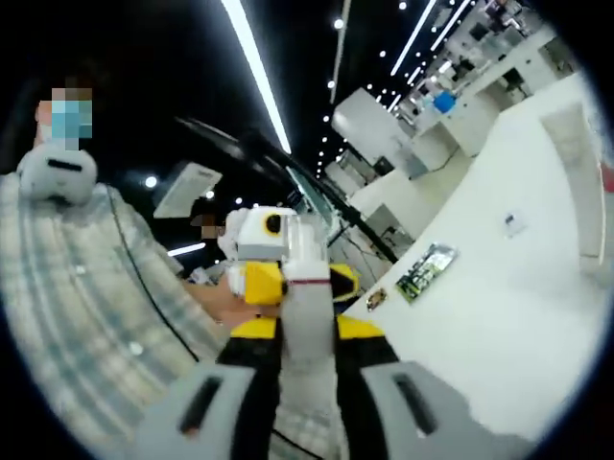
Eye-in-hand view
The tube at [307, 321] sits 9.2 centimetres from the camera.
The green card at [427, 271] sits 37.0 centimetres from the camera.
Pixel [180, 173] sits 213.8 centimetres from the camera.
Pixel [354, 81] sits 375.0 centimetres from the camera.
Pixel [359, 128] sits 404.0 centimetres from the camera.
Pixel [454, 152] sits 273.4 centimetres from the camera.
